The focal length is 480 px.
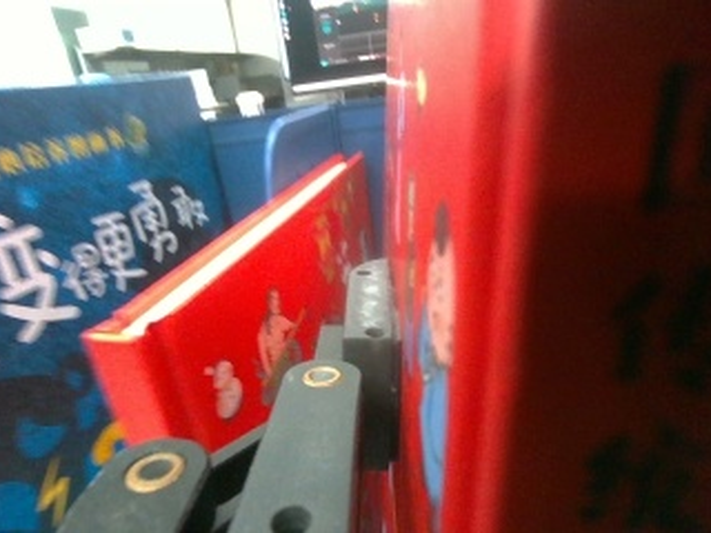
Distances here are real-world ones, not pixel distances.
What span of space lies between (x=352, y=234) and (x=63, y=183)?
112mm

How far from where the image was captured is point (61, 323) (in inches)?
6.65

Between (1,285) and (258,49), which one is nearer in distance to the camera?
(1,285)

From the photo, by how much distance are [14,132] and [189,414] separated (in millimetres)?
126

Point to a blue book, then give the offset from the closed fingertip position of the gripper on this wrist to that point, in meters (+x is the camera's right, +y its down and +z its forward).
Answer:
(16, 276), offset (-0.120, -0.003, 0.043)

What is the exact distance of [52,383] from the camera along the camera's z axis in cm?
16.5

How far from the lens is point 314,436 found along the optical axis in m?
0.066

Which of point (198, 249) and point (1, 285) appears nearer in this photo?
point (1, 285)

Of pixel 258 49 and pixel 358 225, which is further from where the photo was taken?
pixel 258 49

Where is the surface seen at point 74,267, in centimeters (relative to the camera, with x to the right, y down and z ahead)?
(-10.0, 0.0, 17.5)

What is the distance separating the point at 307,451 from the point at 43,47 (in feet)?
14.930

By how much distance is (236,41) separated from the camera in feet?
14.258

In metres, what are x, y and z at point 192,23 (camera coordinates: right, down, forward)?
(-1.413, -2.113, 4.220)

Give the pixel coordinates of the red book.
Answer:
(616,223)

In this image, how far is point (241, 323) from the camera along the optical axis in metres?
0.118

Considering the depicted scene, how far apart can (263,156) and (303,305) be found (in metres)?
0.125

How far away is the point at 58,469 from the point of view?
0.165 metres

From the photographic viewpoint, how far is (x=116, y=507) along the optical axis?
56 mm

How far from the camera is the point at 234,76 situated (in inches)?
178.96
